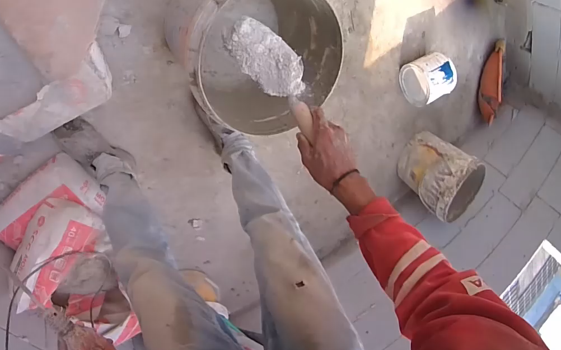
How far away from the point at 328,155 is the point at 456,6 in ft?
4.251

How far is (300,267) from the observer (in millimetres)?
640

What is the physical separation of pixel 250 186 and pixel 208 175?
0.352m

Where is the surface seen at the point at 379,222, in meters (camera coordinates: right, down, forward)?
(0.149, 0.073, 0.492)

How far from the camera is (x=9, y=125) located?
24.20 inches

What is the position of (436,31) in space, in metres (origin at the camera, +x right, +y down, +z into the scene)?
(0.739, -0.587, 1.336)

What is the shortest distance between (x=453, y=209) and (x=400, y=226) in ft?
4.197

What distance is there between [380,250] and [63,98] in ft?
2.309

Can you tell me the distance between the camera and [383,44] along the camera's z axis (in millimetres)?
1206

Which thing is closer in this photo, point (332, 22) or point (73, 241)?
point (332, 22)

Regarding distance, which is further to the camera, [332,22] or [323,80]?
[323,80]

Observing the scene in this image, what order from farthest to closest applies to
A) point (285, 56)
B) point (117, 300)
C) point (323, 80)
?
point (117, 300) > point (323, 80) > point (285, 56)

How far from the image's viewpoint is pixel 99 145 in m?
0.813

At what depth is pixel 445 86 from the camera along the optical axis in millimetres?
1241

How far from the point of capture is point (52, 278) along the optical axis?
70.2cm

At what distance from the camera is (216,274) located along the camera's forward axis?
1450 mm

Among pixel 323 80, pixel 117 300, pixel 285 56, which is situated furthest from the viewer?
pixel 117 300

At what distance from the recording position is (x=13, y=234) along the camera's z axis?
0.759 meters

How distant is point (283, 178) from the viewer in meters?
1.301

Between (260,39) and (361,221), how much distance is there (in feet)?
1.131

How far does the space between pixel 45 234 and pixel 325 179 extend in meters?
0.676

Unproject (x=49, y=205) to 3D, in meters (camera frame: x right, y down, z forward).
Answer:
(-0.587, 0.102, 0.746)

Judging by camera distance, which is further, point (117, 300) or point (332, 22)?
point (117, 300)
